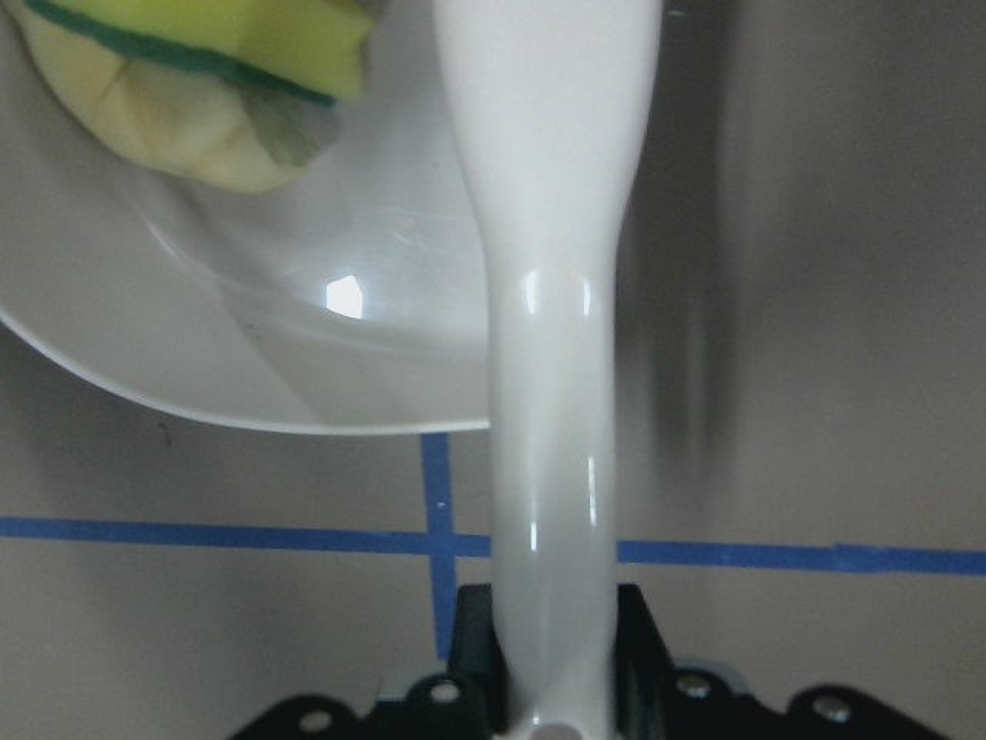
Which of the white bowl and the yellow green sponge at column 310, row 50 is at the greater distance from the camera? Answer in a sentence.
When the white bowl and the yellow green sponge at column 310, row 50 are compared by camera distance, the farther is the white bowl.
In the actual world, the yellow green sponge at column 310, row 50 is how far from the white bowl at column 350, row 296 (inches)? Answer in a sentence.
The distance of the yellow green sponge at column 310, row 50 from the white bowl at column 350, row 296 is about 3.1 inches.
